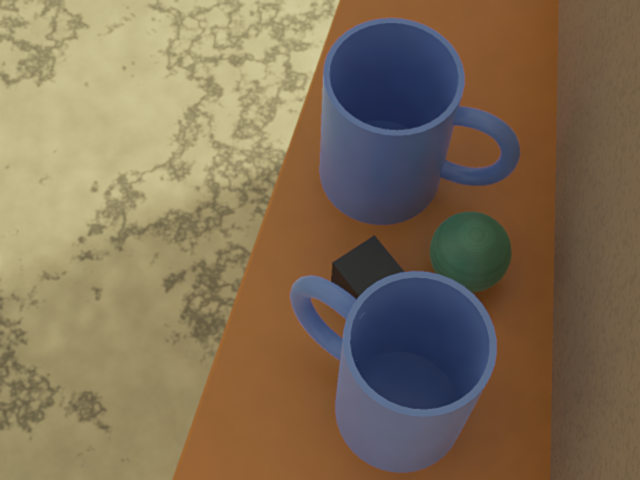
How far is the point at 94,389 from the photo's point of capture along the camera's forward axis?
139.7cm

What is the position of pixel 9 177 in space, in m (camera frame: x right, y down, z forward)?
(-0.465, -0.094, 1.537)

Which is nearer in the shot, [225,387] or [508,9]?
[225,387]

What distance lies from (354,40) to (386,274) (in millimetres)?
120

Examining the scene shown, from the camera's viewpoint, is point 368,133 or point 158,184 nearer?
point 368,133

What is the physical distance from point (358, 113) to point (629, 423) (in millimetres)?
261

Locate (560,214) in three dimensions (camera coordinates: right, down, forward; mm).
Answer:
(131, -14, 560)

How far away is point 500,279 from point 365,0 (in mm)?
209

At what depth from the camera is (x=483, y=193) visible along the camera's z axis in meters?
0.58

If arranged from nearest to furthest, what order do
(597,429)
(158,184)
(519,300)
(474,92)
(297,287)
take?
(597,429)
(297,287)
(519,300)
(474,92)
(158,184)

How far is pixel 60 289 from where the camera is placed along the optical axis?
57.49 inches

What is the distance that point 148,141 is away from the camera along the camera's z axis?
1.57m

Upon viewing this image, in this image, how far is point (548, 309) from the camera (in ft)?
1.81

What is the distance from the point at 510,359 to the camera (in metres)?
0.54

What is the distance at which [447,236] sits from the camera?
0.53 metres

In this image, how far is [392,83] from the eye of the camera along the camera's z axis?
56.2cm

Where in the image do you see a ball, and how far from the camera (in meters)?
[471, 250], 0.520 meters

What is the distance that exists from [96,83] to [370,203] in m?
1.15
